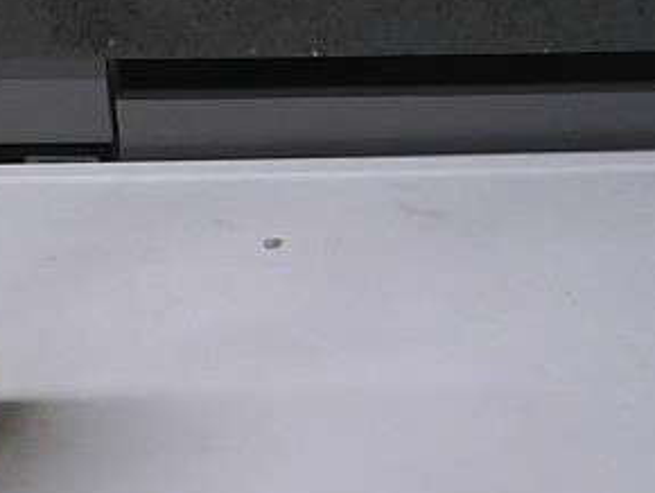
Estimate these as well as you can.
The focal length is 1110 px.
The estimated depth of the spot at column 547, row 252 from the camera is 50.0 centimeters.
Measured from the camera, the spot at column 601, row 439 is 38.2 centimeters away.
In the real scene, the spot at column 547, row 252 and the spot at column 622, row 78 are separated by 14.3 centimeters, point to point.
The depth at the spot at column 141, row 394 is 40.7 centimeters.
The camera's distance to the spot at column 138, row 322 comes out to 45.0 centimeters.
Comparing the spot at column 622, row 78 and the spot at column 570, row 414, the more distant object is the spot at column 622, row 78.
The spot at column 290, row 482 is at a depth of 36.2 centimeters.
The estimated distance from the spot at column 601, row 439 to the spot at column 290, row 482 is 10.9 centimeters.
